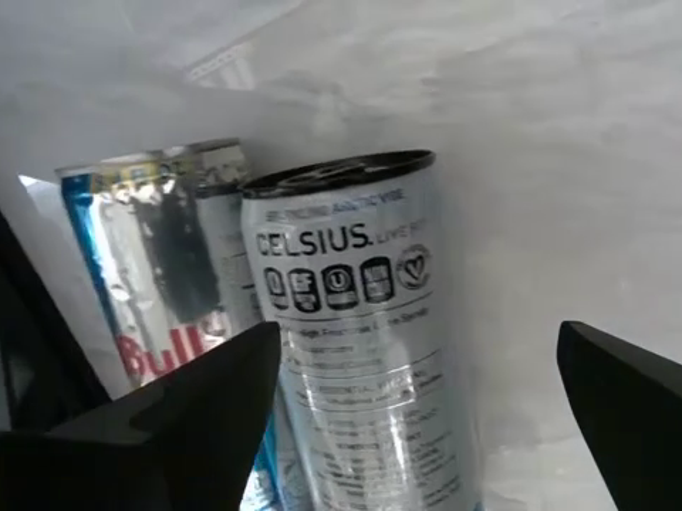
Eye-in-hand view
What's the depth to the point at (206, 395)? Close to 0.071 m.
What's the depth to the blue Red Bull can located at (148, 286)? Close to 0.126 m.
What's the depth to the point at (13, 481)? Close to 0.039 m.
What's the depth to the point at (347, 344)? Close to 0.108 m.
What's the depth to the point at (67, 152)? Close to 0.179 m.
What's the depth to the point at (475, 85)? Close to 0.135 m.
